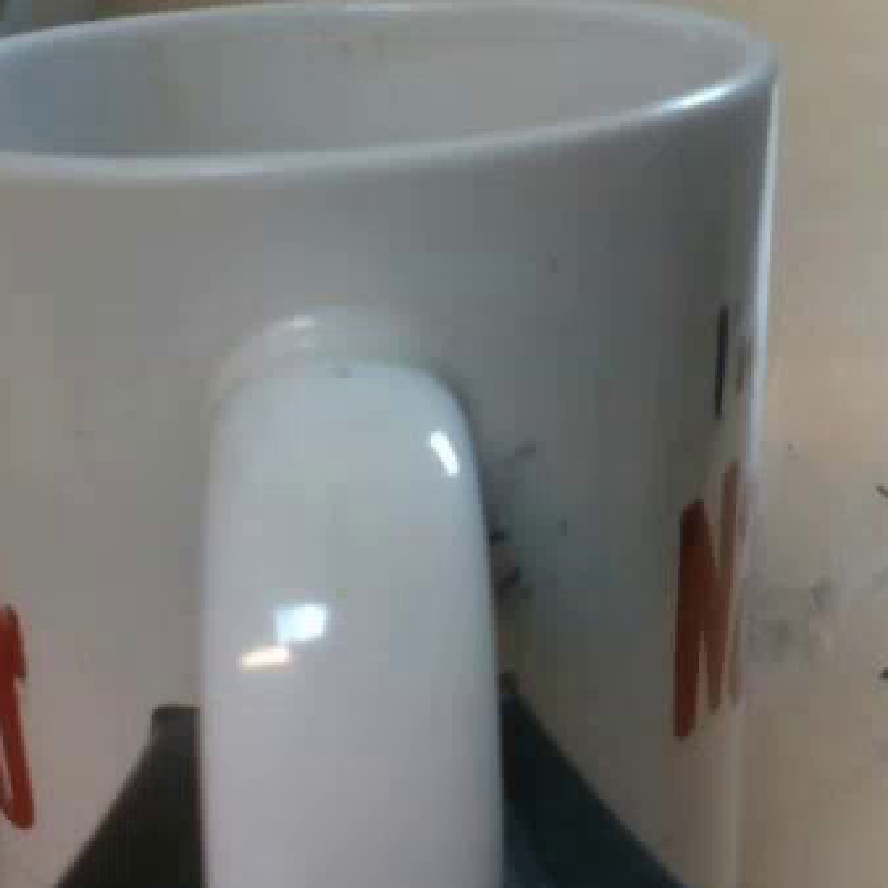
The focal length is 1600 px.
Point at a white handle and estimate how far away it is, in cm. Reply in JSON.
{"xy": [348, 663], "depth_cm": 8.8}
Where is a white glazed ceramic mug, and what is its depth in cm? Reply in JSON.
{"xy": [324, 329], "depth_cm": 11.7}
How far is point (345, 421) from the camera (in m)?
0.099
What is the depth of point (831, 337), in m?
0.313
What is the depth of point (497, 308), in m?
0.120
